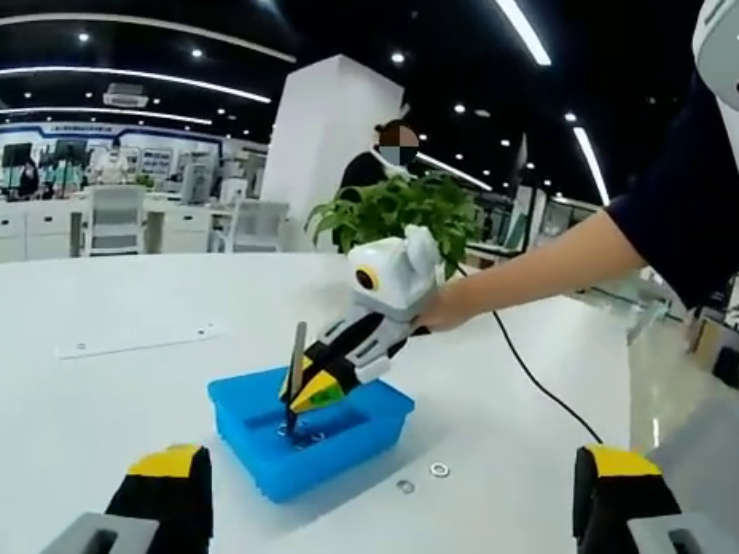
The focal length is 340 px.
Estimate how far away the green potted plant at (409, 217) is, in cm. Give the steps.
True size: about 35.9 cm
Edge pixels: (332, 199), (477, 234)
Size in the image = sqrt((477 - 332)^2 + (234 - 199)^2) = 149 px
Depth = focal length * true size / size in the image = 340 * 35.9 / 149 = 81.9 cm
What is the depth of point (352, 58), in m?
3.184
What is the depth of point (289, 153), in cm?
336.7
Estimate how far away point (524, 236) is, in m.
1.981
